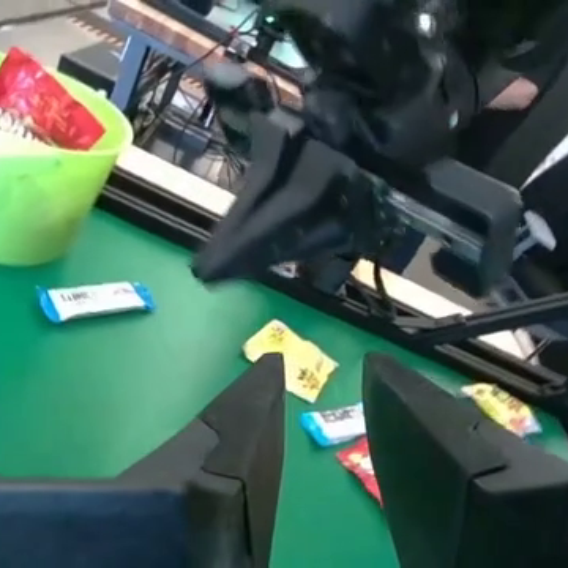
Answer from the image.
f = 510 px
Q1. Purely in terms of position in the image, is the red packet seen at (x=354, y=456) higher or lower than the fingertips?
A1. lower

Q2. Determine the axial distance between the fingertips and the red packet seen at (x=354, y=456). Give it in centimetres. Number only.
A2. 24.4

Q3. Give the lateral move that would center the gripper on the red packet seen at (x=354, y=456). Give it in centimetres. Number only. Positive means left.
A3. -4.7

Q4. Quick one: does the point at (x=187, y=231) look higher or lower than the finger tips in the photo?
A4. higher

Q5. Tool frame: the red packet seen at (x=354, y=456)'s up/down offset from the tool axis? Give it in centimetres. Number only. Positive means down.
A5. 21.3

